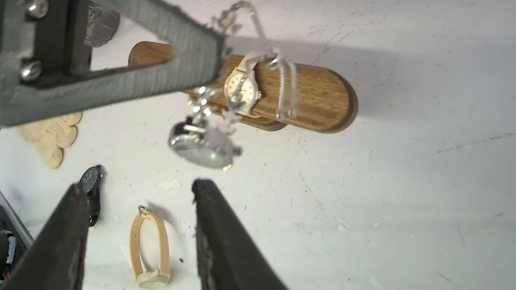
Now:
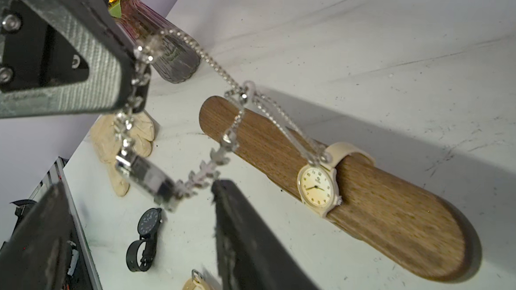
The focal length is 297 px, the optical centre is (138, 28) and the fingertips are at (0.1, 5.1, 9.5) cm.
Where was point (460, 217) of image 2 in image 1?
[343, 79]
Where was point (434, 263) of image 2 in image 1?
[330, 117]
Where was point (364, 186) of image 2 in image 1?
[276, 78]
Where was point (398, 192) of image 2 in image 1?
[301, 74]
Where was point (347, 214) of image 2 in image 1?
[266, 105]
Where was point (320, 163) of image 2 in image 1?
[241, 70]
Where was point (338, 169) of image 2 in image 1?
[256, 70]
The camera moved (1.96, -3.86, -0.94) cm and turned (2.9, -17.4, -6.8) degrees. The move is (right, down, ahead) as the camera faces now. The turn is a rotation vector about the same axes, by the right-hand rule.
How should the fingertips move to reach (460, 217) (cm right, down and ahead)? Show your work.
In image 1: (343, 79)
Lens distortion: small, but non-square pixels can throw off triangulation
Depth by eye ≈ 18.3 cm
Right of the camera ≈ 19.9 cm
Down from the camera ≈ 10.9 cm
From the fingertips = (right, down, depth) − fingertips = (19.9, 10.9, 18.3) − (0.1, 5.1, 9.5) = (19.8, 5.8, 8.8) cm
Between the fingers? no
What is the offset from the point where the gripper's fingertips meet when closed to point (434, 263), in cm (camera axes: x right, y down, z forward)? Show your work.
In image 1: (330, 117)
Lens distortion: small, but non-square pixels can throw off triangulation
Depth by eye ≈ 18.1 cm
Right of the camera ≈ 18.1 cm
Down from the camera ≈ 13.4 cm
From the fingertips = (right, down, depth) − fingertips = (18.1, 13.4, 18.1) − (0.1, 5.1, 9.5) = (18.0, 8.3, 8.6) cm
Between the fingers? no
